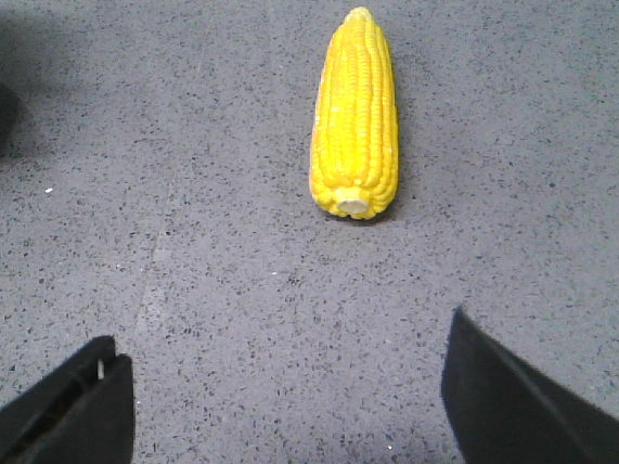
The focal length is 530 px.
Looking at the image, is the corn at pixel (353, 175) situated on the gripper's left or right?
right
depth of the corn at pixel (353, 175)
approx. 290 mm
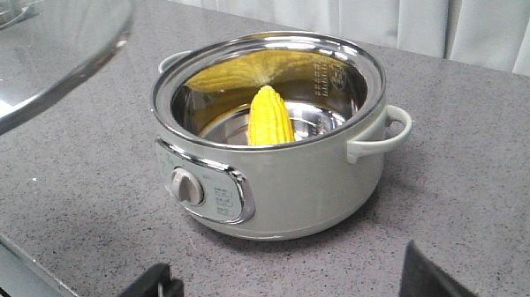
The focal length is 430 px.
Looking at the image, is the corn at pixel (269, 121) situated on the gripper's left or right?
left
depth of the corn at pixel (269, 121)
approx. 462 mm
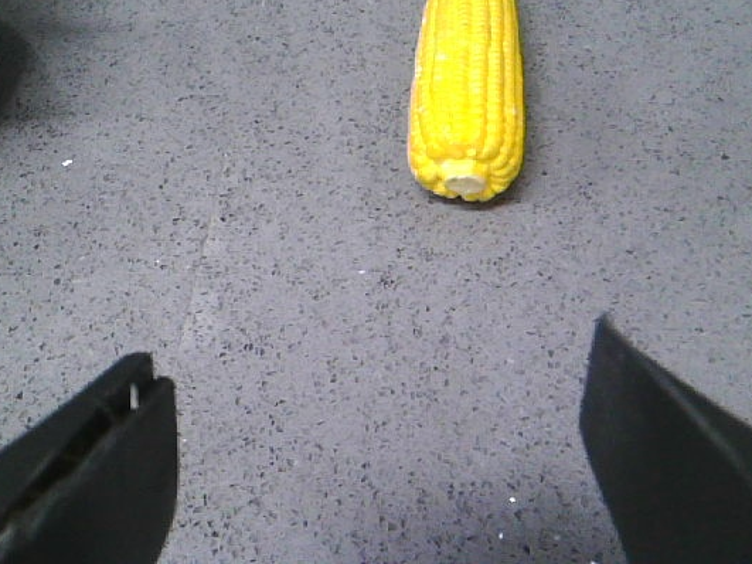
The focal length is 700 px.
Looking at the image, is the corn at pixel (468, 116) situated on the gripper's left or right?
right
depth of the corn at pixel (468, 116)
approx. 294 mm
